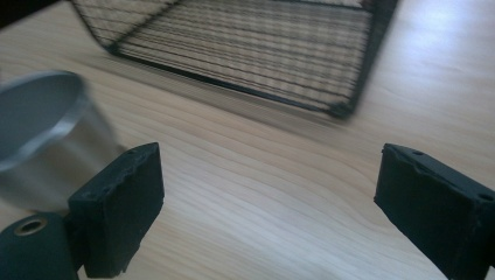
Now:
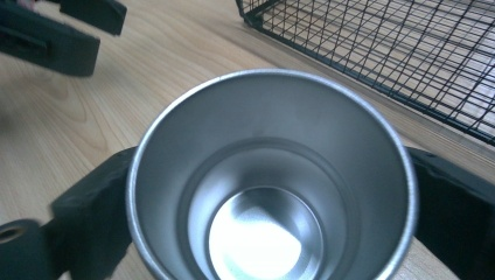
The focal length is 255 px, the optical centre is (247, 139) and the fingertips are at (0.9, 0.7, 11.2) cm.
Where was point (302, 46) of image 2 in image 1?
[163, 64]
